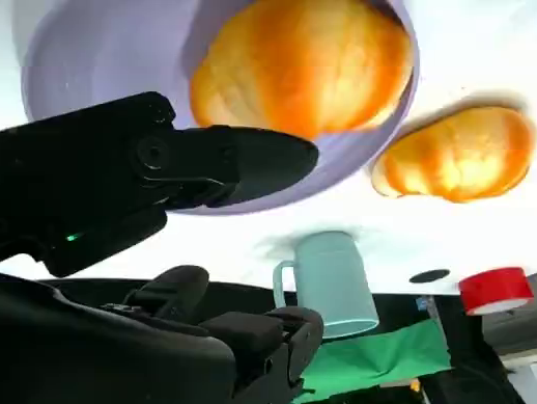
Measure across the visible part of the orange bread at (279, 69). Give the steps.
Actual size ~ 10.3 cm
Edge pixels: (197, 69), (411, 69)
Size in pixels = 411 - 197 = 214 px
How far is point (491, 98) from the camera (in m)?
0.25
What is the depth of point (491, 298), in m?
0.58
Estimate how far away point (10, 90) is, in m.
0.21
